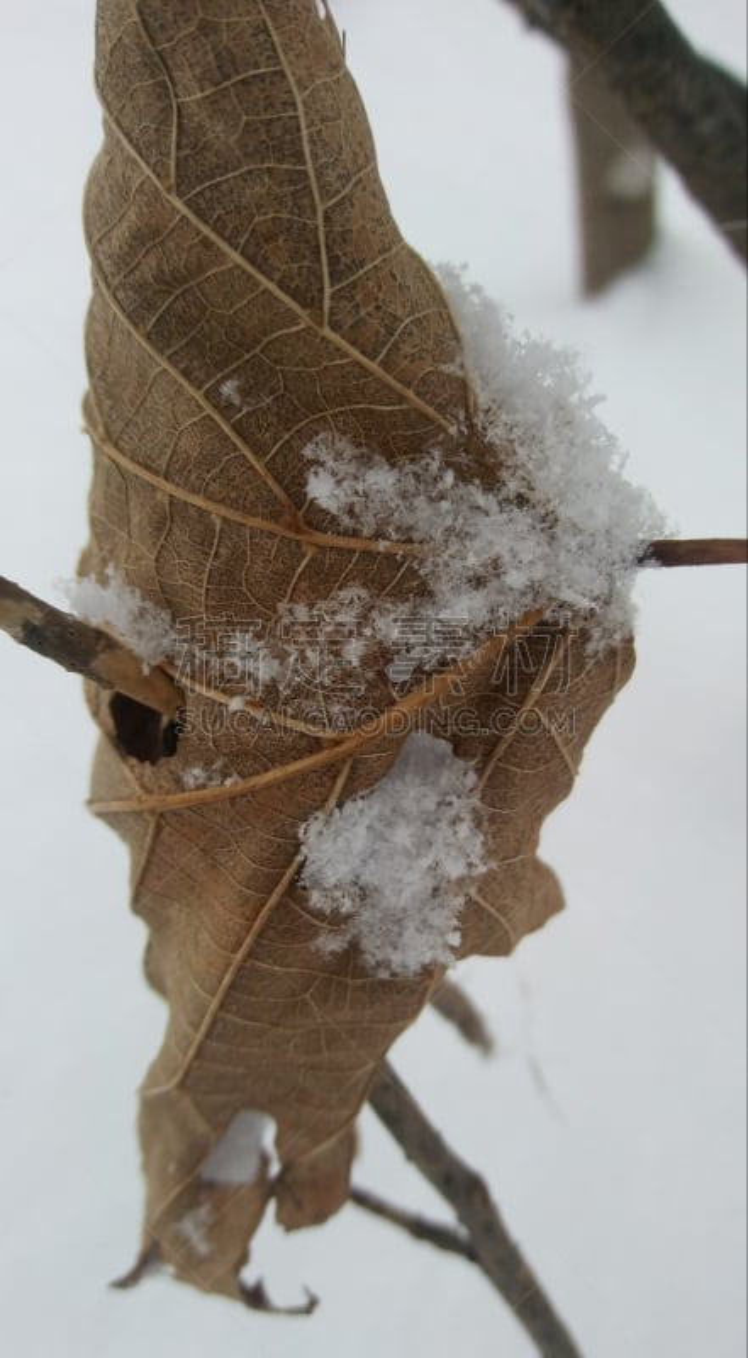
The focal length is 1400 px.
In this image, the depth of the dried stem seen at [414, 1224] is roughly 0.15 m.
